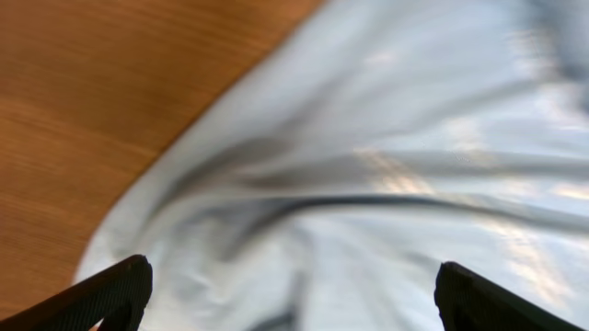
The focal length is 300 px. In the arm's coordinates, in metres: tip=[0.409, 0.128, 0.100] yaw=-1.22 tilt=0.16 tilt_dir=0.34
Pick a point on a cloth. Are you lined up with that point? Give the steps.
Cloth: at (385, 159)
Spot straight below the gripper: (294, 168)
Gap right in the picture ~ 0.061 m
Gap up in the picture ~ 0.006 m
Picture right, in the arm's axes = (cos(yaw), sin(yaw)) = (cos(-1.22), sin(-1.22)) = (0.344, -0.939)
Picture up, in the arm's axes = (-sin(yaw), cos(yaw)) = (0.939, 0.344)
Move = gap right * picture right + gap up * picture up = 0.061 * (0.344, -0.939) + 0.006 * (0.939, 0.344) = (0.027, -0.055) m
New position = tip + move = (0.409, 0.128) + (0.027, -0.055) = (0.436, 0.073) m
Length of the move = sqrt(0.027**2 + (-0.055)**2) = 0.061 m
Lined up (within 0.02 m)? 0.061 >= 0.02, so no
